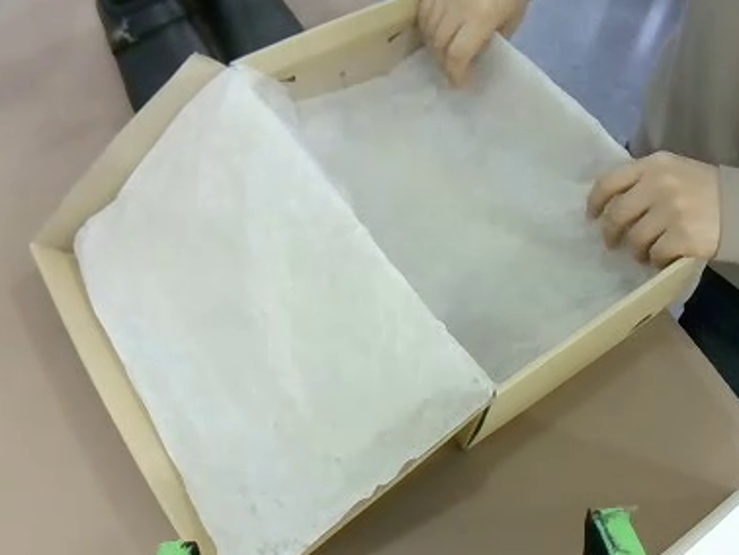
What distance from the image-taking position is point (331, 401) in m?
0.441

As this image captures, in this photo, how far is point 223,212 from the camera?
1.659ft

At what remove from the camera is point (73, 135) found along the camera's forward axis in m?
0.658

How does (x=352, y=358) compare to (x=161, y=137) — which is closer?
(x=352, y=358)

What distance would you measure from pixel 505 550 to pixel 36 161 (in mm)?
552

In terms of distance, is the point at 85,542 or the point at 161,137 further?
the point at 161,137

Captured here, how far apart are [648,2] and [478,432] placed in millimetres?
2354

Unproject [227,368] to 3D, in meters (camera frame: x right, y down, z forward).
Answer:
(-0.099, 0.062, 0.486)

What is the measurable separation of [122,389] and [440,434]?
0.809ft

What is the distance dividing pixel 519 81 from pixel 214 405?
35.8 centimetres

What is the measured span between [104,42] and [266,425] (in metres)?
0.506

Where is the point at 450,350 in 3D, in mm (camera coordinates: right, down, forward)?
(47, 43, 412)

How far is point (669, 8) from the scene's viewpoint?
2.310 meters

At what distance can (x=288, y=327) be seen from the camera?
46.7cm

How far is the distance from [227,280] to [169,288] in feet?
0.189

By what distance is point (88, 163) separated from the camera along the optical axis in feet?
2.101

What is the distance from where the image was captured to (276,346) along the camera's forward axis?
0.468 m

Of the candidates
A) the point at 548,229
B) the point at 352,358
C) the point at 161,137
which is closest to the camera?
the point at 352,358

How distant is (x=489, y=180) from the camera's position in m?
0.613

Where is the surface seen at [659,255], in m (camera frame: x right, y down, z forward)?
(0.204, -0.019, 0.473)

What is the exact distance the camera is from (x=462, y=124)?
2.046ft

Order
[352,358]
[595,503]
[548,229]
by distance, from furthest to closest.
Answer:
[548,229], [595,503], [352,358]
